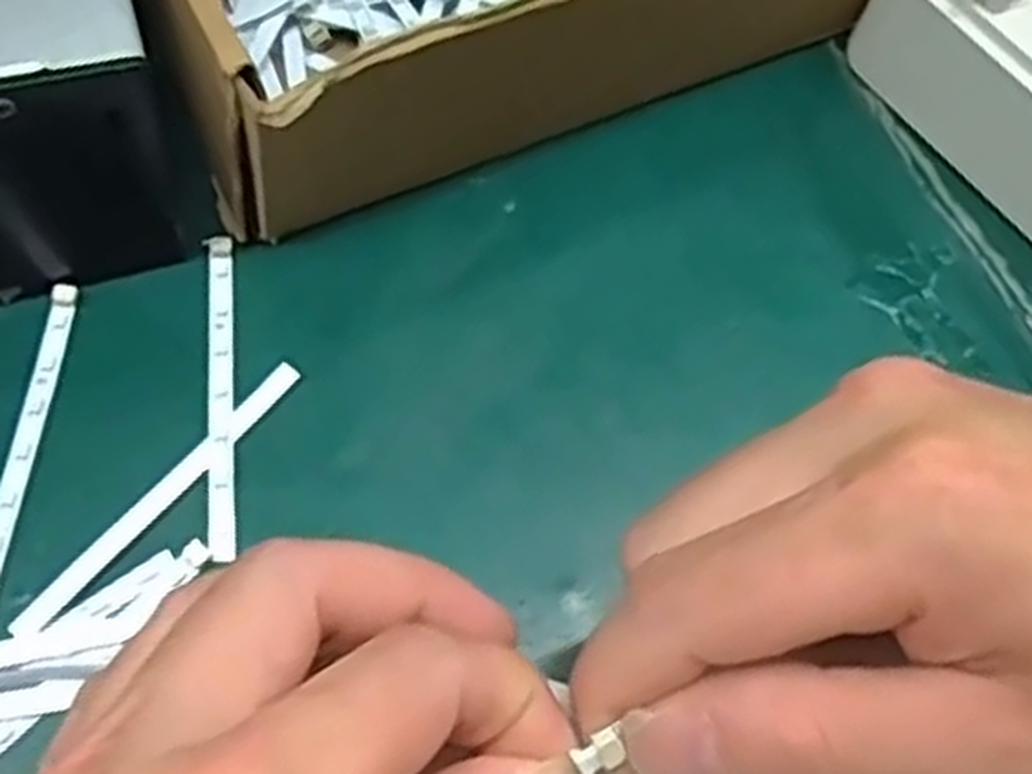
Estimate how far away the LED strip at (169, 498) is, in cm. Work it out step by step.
Edges: (17, 637), (295, 368)
True span ~ 9.3 cm
Span in the image = sqrt((295 - 17)**2 + (637 - 368)**2) = 387 px
Focal length ~ 1170 px
Distance from the camera = focal length * true span / span in the image = 1170 * 9.3 / 387 = 28.1 cm
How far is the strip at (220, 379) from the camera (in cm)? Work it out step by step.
Edges: (222, 238), (222, 562)
True span ~ 8.1 cm
Span in the image = 562 - 238 = 324 px
Distance from the camera = focal length * true span / span in the image = 1170 * 8.1 / 324 = 29.2 cm
